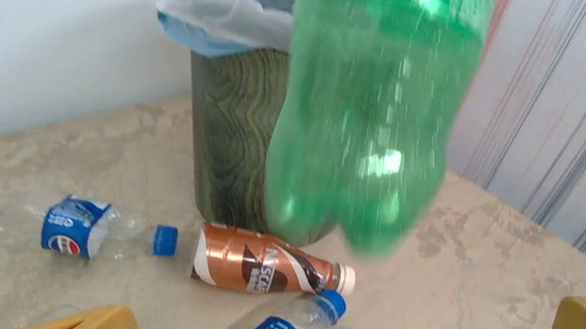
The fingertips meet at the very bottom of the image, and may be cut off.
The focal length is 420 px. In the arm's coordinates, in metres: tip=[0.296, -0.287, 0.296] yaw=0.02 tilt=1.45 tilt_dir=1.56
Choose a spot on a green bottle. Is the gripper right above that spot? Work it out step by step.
Green bottle: at (385, 74)
Spot straight below the gripper: below the picture
Error right in the picture ~ 0.002 m
Error up in the picture ~ 0.043 m
Picture right, in the arm's axes = (cos(yaw), sin(yaw)) = (cos(0.02), sin(0.02)) = (1.000, 0.020)
Picture up, in the arm's axes = (-sin(yaw), cos(yaw)) = (-0.020, 1.000)
Move = error right * picture right + error up * picture up = 0.002 * (1.000, 0.020) + 0.043 * (-0.020, 1.000) = (0.001, 0.043) m
Target = tip + move = (0.296, -0.287) + (0.001, 0.043) = (0.297, -0.244) m
Distance to move = sqrt(0.001**2 + 0.043**2) = 0.043 m
Lined up (within 0.02 m)? 0.043 >= 0.02, so no
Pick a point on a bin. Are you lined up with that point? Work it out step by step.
Bin: at (235, 127)
Spot straight below the gripper: below the picture
Error right in the picture ~ -0.070 m
Error up in the picture ~ 0.275 m
Picture right, in the arm's axes = (cos(yaw), sin(yaw)) = (cos(0.02), sin(0.02)) = (1.000, 0.020)
Picture up, in the arm's axes = (-sin(yaw), cos(yaw)) = (-0.020, 1.000)
Move = error right * picture right + error up * picture up = -0.070 * (1.000, 0.020) + 0.275 * (-0.020, 1.000) = (-0.076, 0.274) m
Target = tip + move = (0.296, -0.287) + (-0.076, 0.274) = (0.220, -0.013) m
Distance to move = sqrt((-0.076)**2 + 0.274**2) = 0.284 m
Lined up (within 0.02 m)? 0.284 >= 0.02, so no
